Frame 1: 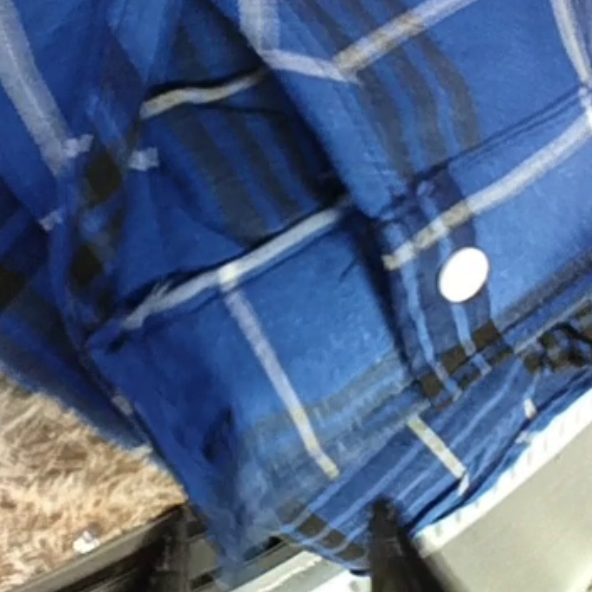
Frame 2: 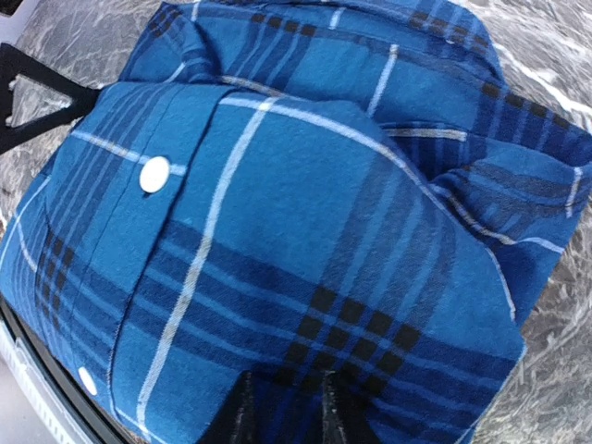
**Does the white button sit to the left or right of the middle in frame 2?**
left

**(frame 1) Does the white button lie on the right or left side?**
right

